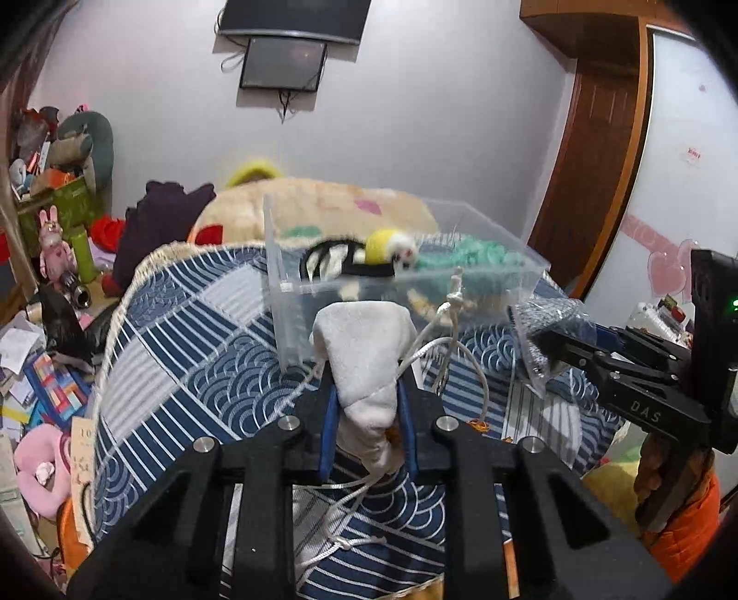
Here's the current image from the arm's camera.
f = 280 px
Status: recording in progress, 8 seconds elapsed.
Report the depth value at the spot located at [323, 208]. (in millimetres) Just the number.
705

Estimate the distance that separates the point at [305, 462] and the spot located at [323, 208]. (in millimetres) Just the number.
704

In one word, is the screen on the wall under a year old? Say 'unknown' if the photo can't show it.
Unknown

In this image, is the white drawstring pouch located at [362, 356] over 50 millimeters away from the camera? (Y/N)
Y

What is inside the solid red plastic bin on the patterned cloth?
The bin is clear rather than red, and it holds some soft-looking items, including yellow, black and green ones.

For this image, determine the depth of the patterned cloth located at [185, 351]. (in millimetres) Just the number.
189

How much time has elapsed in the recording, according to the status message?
8 seconds

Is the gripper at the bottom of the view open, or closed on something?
Closed on a white cloth item

